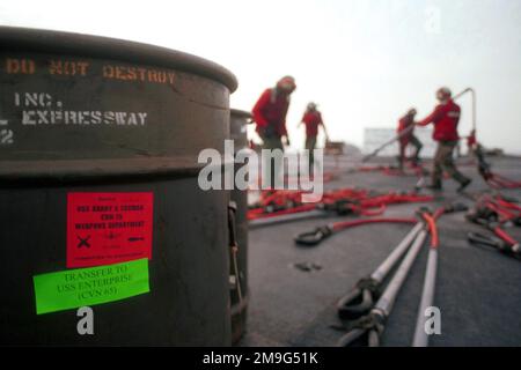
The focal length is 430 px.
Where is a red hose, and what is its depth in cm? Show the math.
Position in the image: (369, 221)
Edge pixels: (331, 226), (417, 220)
Apparent size = √((417 − 331)² + (226 − 220)²) = 86 px
True size ≈ 49.7 cm
Distance = focal length × true size ÷ apparent size = 430 × 49.7 ÷ 86 = 248.5 cm
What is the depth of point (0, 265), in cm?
82.2
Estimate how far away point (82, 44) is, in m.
0.82
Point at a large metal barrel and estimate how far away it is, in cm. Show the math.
Position in the image: (241, 234)
Edge pixels: (236, 340), (239, 111)
Apparent size = √((239 − 236)² + (340 − 111)²) = 229 px
True size ≈ 70.1 cm
Distance = focal length × true size ÷ apparent size = 430 × 70.1 ÷ 229 = 131.6 cm
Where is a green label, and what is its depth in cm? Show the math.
Position in the image: (90, 286)
Edge pixels: (36, 296), (147, 275)
Apparent size = √((147 − 36)² + (296 − 275)²) = 113 px
True size ≈ 22.6 cm
Distance = focal length × true size ÷ apparent size = 430 × 22.6 ÷ 113 = 86.0 cm
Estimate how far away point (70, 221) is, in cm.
84.0
